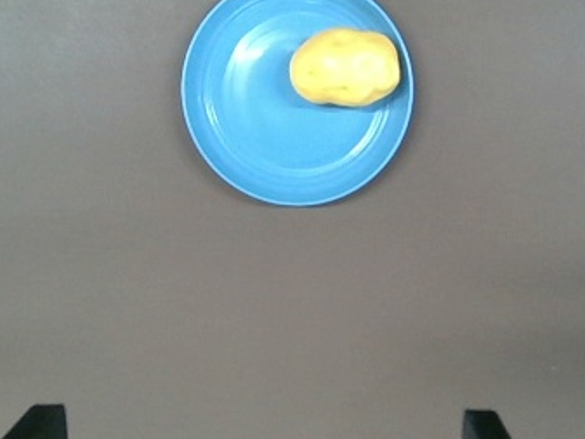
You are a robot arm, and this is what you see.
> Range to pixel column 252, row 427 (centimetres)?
64.0 cm
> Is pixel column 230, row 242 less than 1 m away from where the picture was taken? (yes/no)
yes
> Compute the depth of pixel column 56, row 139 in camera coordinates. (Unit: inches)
24.1 in
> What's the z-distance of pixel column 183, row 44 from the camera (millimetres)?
591 mm
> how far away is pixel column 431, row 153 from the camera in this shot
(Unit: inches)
23.3 in
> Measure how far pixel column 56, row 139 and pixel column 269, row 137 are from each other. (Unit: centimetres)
19.5 cm
